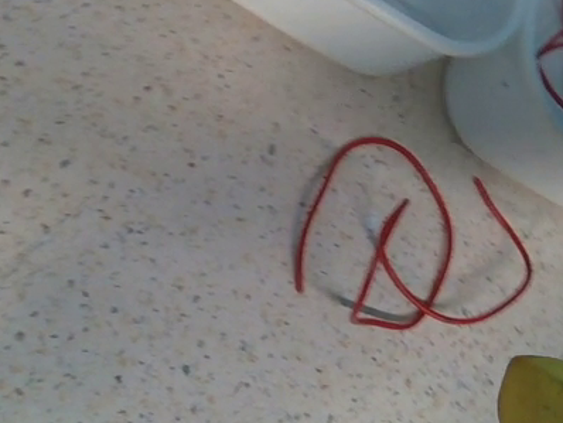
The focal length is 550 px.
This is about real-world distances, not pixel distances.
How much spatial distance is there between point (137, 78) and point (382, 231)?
0.463 feet

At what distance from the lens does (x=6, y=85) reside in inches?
8.00

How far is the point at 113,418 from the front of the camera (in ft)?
0.684

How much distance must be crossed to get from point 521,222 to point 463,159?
0.176 ft

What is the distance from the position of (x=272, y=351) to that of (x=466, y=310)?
11.7 cm

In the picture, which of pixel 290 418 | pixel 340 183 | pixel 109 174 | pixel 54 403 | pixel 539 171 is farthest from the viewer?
pixel 539 171

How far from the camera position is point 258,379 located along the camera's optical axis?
240 mm

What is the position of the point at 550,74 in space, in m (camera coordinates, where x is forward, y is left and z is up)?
(0.365, -0.170, 0.088)

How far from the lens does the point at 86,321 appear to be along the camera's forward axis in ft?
0.682

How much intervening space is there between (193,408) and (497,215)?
20.1cm

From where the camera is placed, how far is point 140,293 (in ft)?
0.721

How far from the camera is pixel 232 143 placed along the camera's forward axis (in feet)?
0.819

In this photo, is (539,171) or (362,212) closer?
(362,212)

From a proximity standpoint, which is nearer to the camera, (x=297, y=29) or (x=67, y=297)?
(x=67, y=297)

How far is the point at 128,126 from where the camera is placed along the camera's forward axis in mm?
226

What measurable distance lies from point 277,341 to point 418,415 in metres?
0.085

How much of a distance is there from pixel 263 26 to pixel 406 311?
158mm

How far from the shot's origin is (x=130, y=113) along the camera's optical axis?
0.745ft

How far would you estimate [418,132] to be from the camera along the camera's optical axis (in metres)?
0.306

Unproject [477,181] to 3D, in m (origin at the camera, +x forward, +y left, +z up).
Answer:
(0.321, -0.109, 0.017)

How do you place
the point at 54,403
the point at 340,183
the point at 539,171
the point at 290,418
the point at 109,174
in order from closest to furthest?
the point at 54,403, the point at 109,174, the point at 290,418, the point at 340,183, the point at 539,171

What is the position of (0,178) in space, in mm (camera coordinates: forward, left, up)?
(198, 107, 12)

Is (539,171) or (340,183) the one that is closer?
(340,183)
